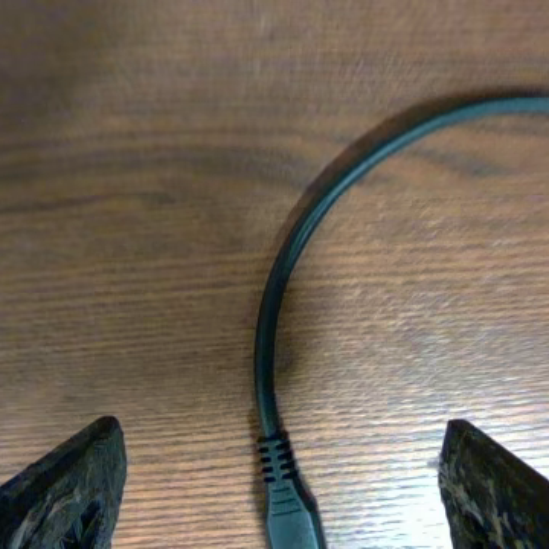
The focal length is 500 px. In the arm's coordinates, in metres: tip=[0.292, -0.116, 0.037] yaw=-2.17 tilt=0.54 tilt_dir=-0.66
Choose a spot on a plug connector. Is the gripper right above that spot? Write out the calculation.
Plug connector: pixel (287, 516)
Going straight down, the gripper lands at: (280, 414)
Offset right in the picture ≈ 0.003 m
Offset up in the picture ≈ -0.027 m
Picture right, in the arm's axes = (cos(yaw), sin(yaw)) = (cos(-2.17), sin(-2.17)) = (-0.564, -0.826)
Picture up, in the arm's axes = (-sin(yaw), cos(yaw)) = (0.826, -0.564)
Move = offset right × picture right + offset up × picture up = 0.003 × (-0.564, -0.826) + (-0.027) × (0.826, -0.564) = (-0.024, 0.013) m
New position = tip + move = (0.292, -0.116) + (-0.024, 0.013) = (0.268, -0.103) m
Length of the move = √((-0.024)² + 0.013²) = 0.027 m
Lined up (within 0.02 m)? 0.027 ≥ 0.02, so no
